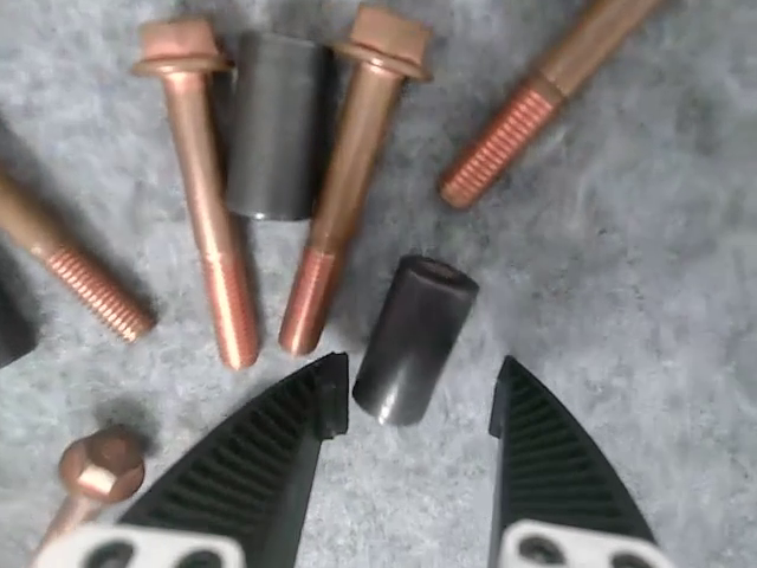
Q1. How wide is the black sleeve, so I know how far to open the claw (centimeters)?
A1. ~1.7 cm

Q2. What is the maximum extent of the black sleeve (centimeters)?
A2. ~3.7 cm

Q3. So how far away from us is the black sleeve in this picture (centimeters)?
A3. ~11.0 cm

